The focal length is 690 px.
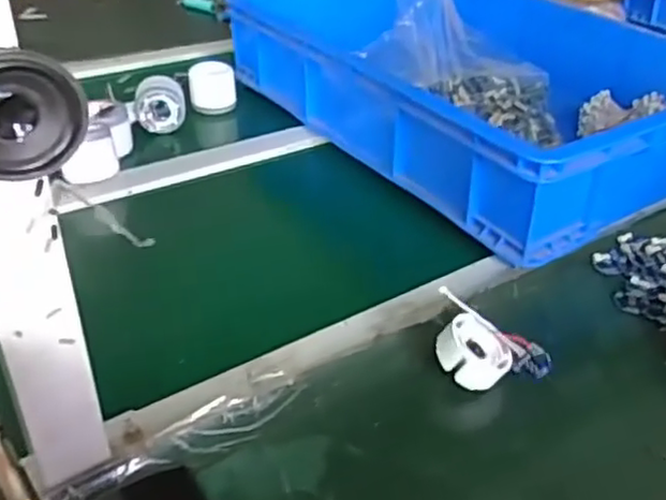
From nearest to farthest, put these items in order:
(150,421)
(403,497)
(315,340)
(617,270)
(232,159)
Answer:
(403,497)
(150,421)
(315,340)
(617,270)
(232,159)

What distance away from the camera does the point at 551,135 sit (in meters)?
0.80

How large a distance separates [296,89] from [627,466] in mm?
607

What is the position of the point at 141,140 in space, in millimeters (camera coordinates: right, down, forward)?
(-235, -136, 878)

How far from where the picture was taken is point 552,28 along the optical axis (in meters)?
1.01

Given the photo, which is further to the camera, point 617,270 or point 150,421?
point 617,270

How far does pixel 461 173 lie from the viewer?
2.155 feet

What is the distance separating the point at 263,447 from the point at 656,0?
1156 millimetres

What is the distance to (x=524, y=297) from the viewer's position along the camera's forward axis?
23.88 inches

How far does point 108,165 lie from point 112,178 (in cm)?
1.7

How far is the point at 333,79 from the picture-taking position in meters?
0.82

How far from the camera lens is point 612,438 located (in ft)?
1.55

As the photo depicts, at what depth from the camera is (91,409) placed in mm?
428

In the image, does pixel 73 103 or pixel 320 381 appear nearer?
pixel 73 103

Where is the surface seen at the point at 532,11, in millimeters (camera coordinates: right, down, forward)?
(311, -372, 1053)

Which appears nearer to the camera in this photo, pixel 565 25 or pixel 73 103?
pixel 73 103

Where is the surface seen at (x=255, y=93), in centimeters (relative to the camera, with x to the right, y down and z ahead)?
(-10.7, -21.9, 98.0)

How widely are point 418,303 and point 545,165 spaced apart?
15.7 centimetres

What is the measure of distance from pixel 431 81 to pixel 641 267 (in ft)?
1.17

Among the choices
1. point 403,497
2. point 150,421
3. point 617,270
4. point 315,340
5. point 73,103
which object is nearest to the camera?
point 73,103

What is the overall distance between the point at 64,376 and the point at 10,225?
101 mm

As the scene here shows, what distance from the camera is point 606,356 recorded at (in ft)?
1.82

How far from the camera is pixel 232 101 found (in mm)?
938
